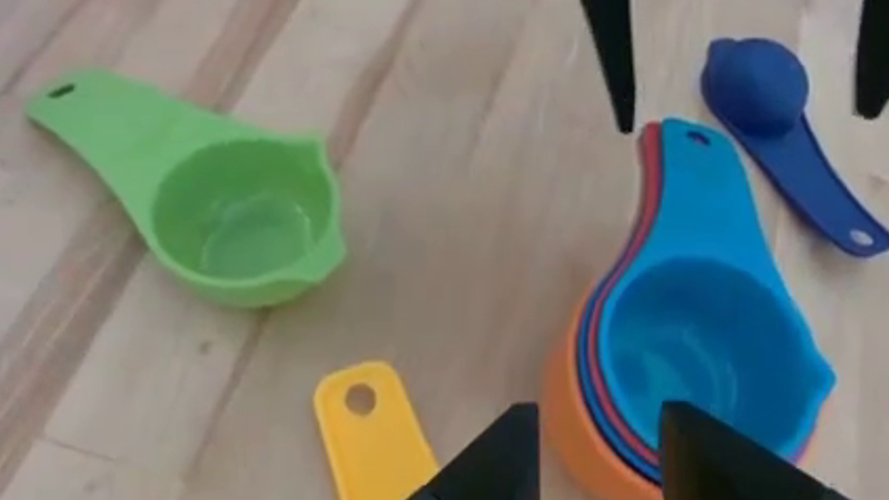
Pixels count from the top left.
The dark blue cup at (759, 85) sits 25.9 cm from the gripper's fingertips.
